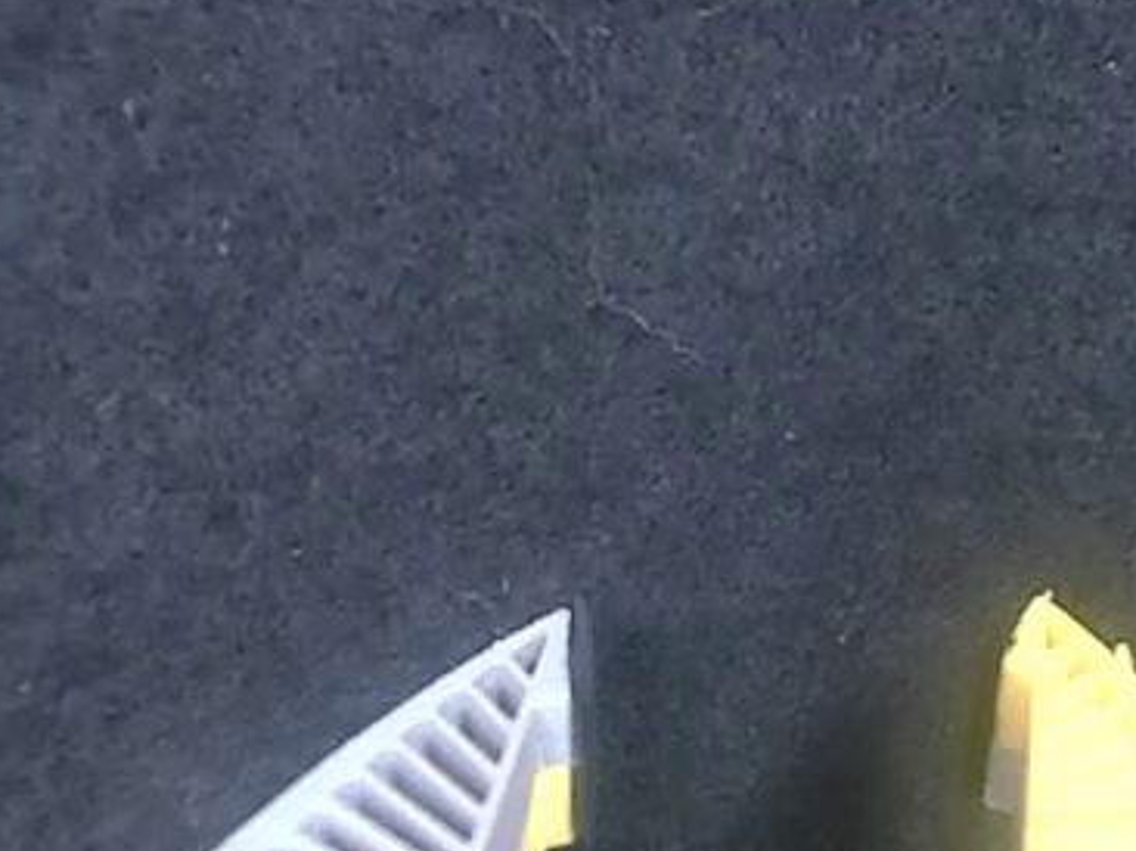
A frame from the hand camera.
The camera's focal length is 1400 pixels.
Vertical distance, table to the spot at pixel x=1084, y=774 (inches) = 2
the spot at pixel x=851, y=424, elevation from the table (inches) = 0
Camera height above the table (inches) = 6
